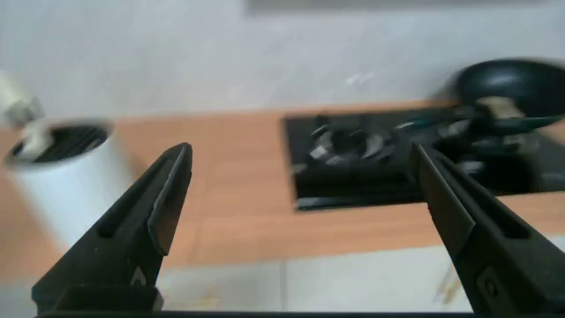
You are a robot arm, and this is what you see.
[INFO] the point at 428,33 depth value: 0.827 m
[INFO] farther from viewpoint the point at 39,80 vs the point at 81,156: the point at 39,80
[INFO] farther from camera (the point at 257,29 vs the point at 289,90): the point at 289,90
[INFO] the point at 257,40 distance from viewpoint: 0.790 m
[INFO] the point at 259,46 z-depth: 0.803 m
